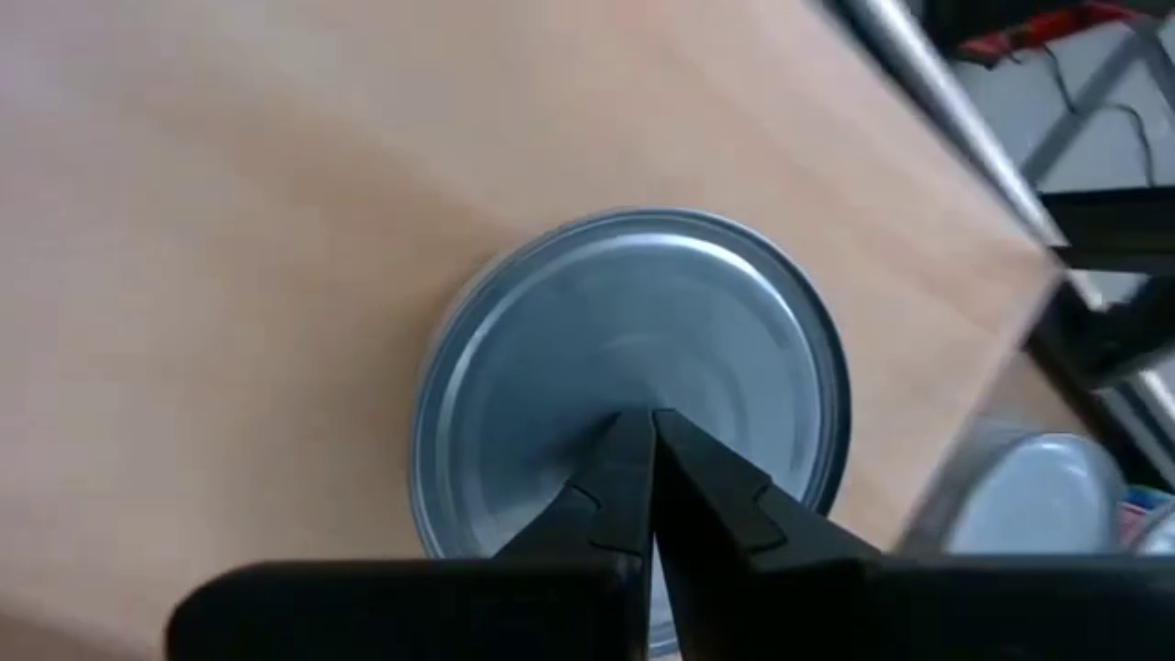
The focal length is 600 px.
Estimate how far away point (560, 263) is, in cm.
11.8
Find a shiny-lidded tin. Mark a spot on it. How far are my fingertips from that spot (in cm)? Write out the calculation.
Where the fingertips would meet: pixel (654, 435), depth ~ 10.9 cm
Shiny-lidded tin: pixel (650, 311), depth ~ 12.4 cm
Forward = object depth - fingertip depth = 12.4 - 10.9 = 1.5 cm
Right of the fingertips ~ 0.1 cm
Down from the fingertips ~ -2.3 cm
Straight-line distance = sqrt(forward**2 + right**2 + down**2) = sqrt(1.5**2 + 0.1**2 + (-2.3)**2) = 2.7 cm
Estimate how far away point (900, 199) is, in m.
0.176
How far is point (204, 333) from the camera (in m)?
0.110
